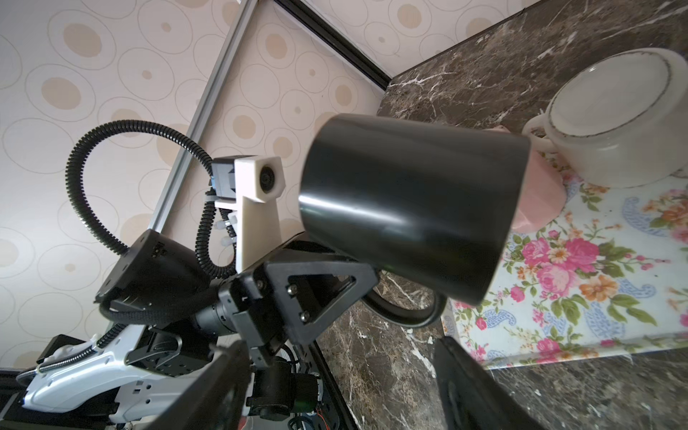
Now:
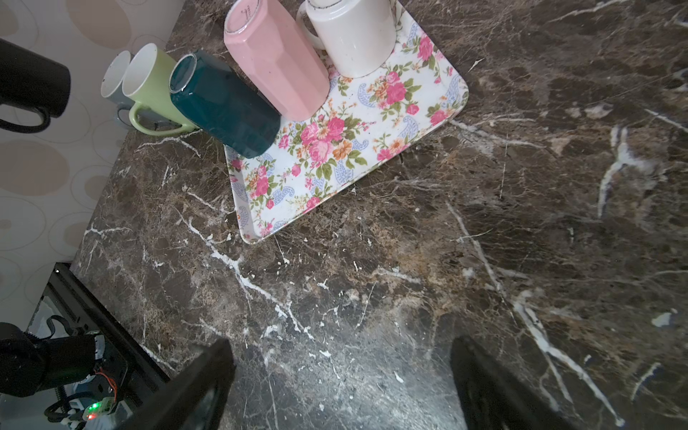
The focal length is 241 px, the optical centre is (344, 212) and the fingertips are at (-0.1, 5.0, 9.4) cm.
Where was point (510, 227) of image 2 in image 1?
out of view
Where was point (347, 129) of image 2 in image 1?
[605, 260]
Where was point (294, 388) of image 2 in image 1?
out of view
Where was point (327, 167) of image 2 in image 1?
[570, 305]
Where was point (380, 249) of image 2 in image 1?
out of view
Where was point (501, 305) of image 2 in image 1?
out of view
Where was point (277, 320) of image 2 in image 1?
out of view
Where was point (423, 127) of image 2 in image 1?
out of view
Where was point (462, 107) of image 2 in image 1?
out of view
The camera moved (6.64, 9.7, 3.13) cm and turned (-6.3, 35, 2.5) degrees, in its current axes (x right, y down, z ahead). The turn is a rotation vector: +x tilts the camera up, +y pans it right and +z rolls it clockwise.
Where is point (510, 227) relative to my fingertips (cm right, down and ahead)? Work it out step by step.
In image 1: out of view, so can't triangulate
Depth ~ 20.1 cm
Right of the camera = (x - centre x) * depth / focal length = (510 - 344) * 20.1 / 241 = 13.8 cm
Down from the camera = (y - centre y) * depth / focal length = (227 - 212) * 20.1 / 241 = 1.3 cm
Offset = (right, down, depth) - fingertips = (13.8, 1.3, 20.1) - (-0.1, 5.0, 9.4) = (13.9, -3.7, 10.7) cm
Would closing now pinch that exact spot? no
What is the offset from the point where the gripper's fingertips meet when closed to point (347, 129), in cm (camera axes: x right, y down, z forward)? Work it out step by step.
In image 1: (605, 260)
Lens distortion: small, but non-square pixels can throw off triangulation
Depth ~ 29.1 cm
Right of the camera ~ 0.4 cm
Down from the camera ~ -9.4 cm
Offset = (right, down, depth) - fingertips = (0.4, -9.4, 29.1) - (-0.1, 5.0, 9.4) = (0.5, -14.4, 19.7) cm
Would closing now pinch that exact spot? no
